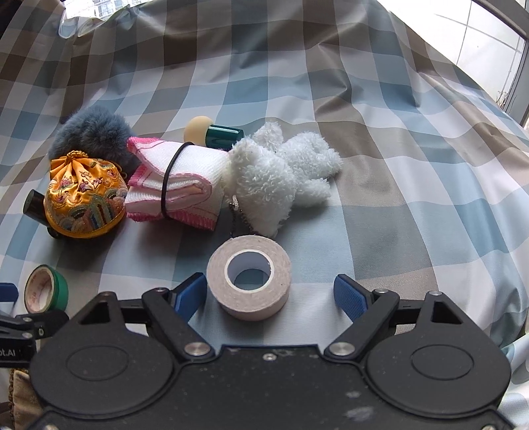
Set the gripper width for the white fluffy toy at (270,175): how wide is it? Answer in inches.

The white fluffy toy at (270,175) is approximately 2.7 in in width.

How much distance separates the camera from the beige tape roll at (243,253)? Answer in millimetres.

Measured from the camera, the beige tape roll at (243,253) is 143 mm away.

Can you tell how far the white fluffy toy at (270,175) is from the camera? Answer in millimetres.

From where the picture was taken, the white fluffy toy at (270,175) is about 153 mm away.

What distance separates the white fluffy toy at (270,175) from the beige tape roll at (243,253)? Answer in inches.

The estimated distance from the beige tape roll at (243,253) to the white fluffy toy at (270,175) is 2.0 in.

